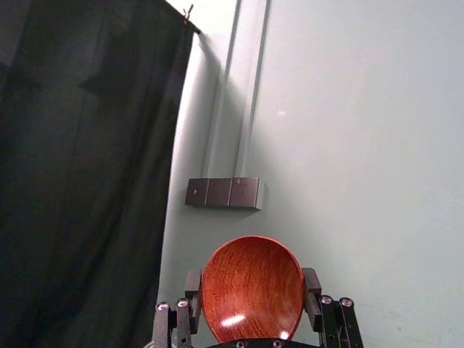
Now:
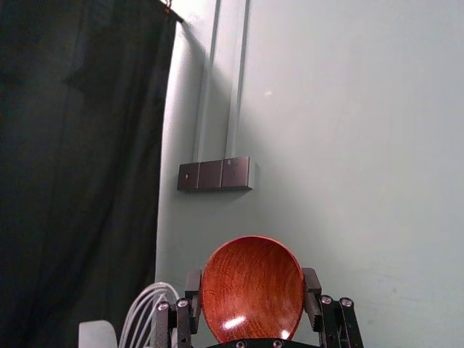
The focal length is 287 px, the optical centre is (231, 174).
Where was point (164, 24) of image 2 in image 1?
[181, 34]
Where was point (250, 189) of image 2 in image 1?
[258, 210]
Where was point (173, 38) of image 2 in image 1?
[190, 50]
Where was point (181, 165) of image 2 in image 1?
[190, 179]
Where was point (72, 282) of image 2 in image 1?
[77, 292]
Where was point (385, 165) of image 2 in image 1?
[396, 199]
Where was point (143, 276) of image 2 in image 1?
[146, 292]
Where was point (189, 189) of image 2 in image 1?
[197, 205]
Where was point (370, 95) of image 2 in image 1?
[386, 125]
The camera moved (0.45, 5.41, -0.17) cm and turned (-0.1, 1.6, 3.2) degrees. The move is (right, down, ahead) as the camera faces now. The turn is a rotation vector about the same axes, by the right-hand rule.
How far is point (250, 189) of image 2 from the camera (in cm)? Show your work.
Same point in image 1: (258, 210)
Lens distortion: small
Without the rotation = (258, 210) rotated by (0.1, -1.6, -3.2) degrees = (252, 208)
Shift in y = 208 - 189 = 19 px
Pixels from centre = 208 - 174 = 34 px
Depth = (focal length * move down - pixels from centre * move ahead) / shift = (287 * 5.41 - 34 * (-0.17)) / 19 = (1552.67 - (-5.78)) / 19 = 1558.45 / 19 = 82.0 cm
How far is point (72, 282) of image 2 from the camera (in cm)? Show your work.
Same point in image 1: (77, 292)
Lens distortion: small
Without the rotation = (77, 292) rotated by (0.1, -1.6, -3.2) degrees = (74, 302)
Shift in y = 302 - 282 = 20 px
Pixels from centre = 302 - 174 = 128 px
Depth = (focal length * move down - pixels from centre * move ahead) / shift = (287 * 5.41 - 128 * (-0.17)) / 20 = (1552.67 - (-21.76)) / 20 = 1574.43 / 20 = 78.7 cm
